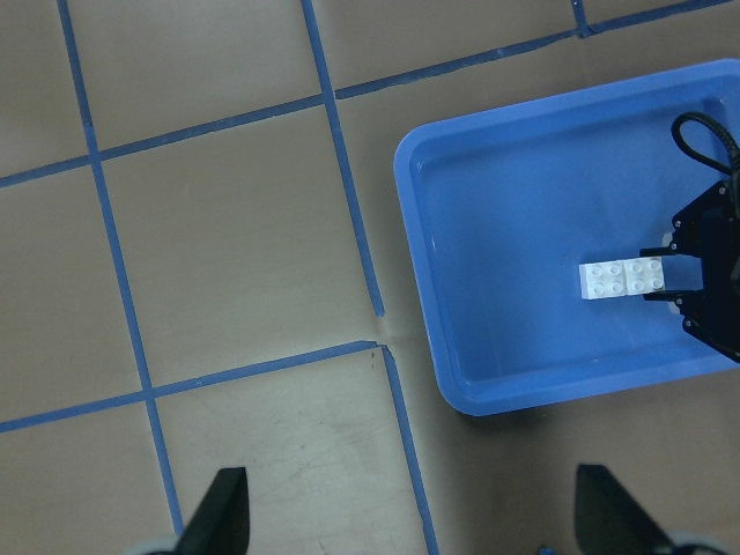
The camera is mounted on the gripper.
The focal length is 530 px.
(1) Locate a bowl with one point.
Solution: Bowl not visible
(2) How far does the surface at x=259, y=100 lie from the point of view of this shot in centimetres? Digits only.
Solution: 52.3
(3) Depth estimate for the surface at x=405, y=479, please. Give it in centimetres. Digits only.
Solution: 51.3
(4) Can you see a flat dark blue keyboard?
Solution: No
